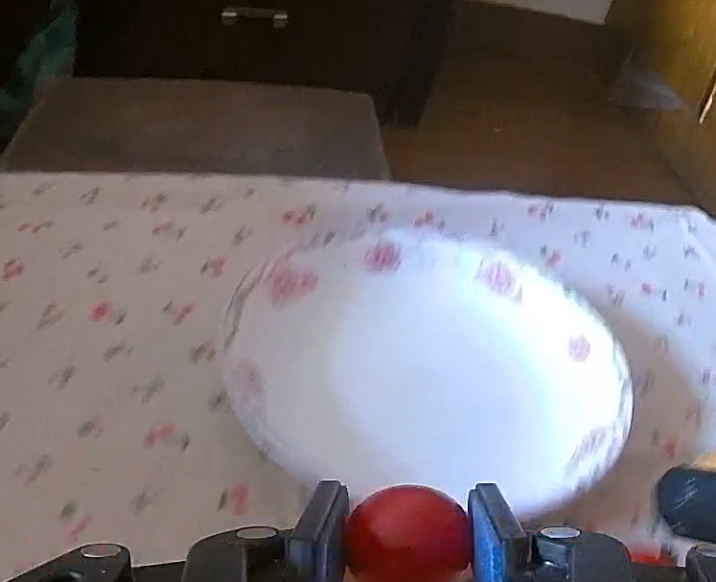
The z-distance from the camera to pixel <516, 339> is 0.362 m.
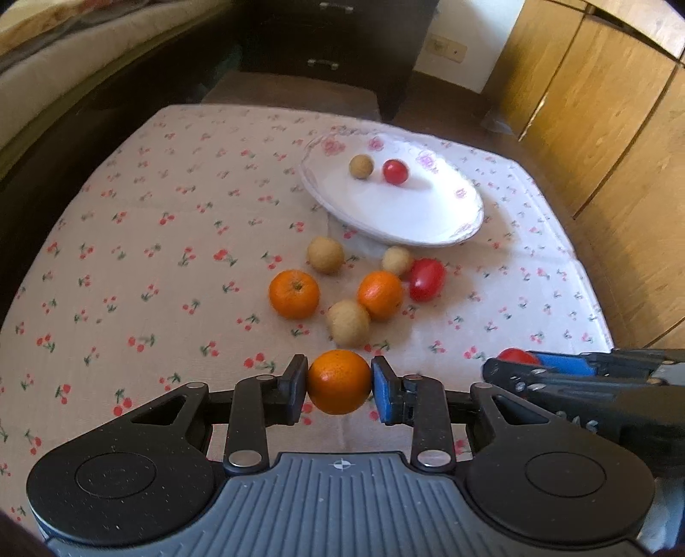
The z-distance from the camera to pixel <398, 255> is 0.247 m.
